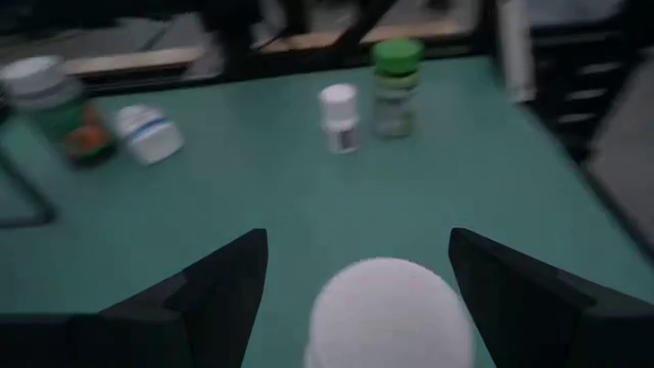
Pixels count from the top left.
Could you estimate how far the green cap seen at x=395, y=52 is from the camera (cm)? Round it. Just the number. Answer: 32
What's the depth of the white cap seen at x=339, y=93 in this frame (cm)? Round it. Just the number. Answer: 33
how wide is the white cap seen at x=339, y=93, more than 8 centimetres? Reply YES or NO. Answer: NO
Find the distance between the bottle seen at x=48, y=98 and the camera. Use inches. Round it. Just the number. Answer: 13
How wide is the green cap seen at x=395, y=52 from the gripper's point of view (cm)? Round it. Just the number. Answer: 5
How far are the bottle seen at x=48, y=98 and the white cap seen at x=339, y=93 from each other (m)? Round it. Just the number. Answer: 0.30
